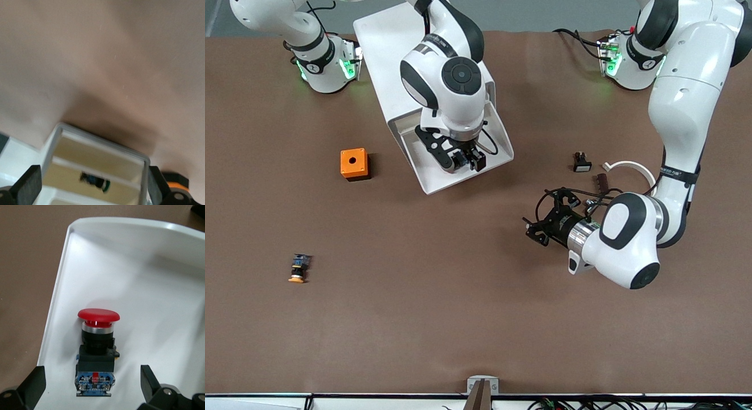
i need the depth for the cabinet at (95, 178)
Roughly is fine.
Answer:
Approximately 18 in.
What depth does the camera see the spot at (193, 9) at? Roughly is fine.
Answer:
Approximately 6 in.
please estimate depth for the spot at (94, 184)
Roughly is fine.
Answer:
Approximately 18 in.
Tell me how far into the scene the spot at (112, 81) sits, measured from the camera. Roughly is fine.
Answer:
Approximately 11 in.
Is the spot at (169, 52) nearer the camera than the spot at (186, 203), or is it the reverse?
Answer:
The spot at (186, 203).
